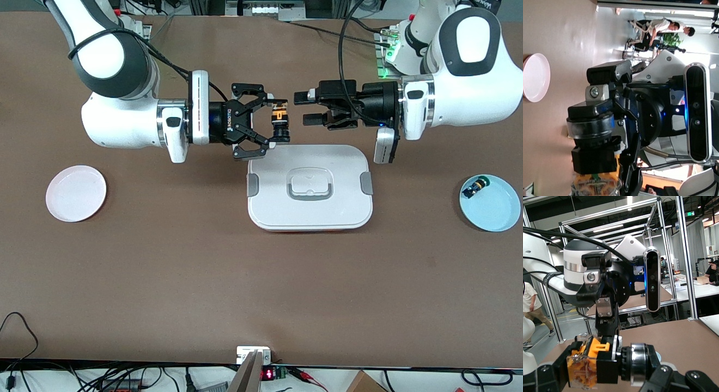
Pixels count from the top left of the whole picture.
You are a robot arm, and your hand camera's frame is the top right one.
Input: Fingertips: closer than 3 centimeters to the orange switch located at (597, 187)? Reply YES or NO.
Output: YES
